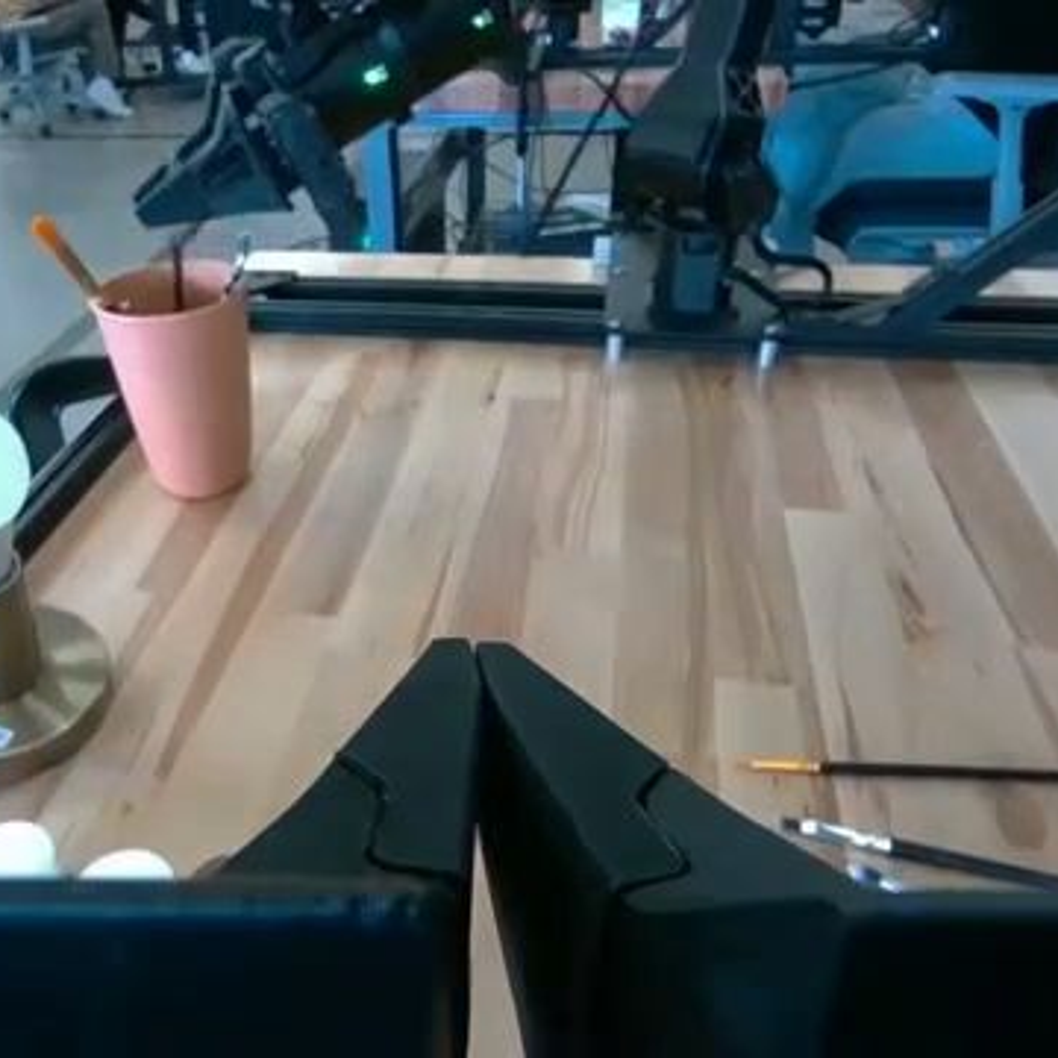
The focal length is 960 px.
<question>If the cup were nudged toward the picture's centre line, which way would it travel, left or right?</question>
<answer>right</answer>
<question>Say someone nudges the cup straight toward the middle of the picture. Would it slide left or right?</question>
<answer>right</answer>
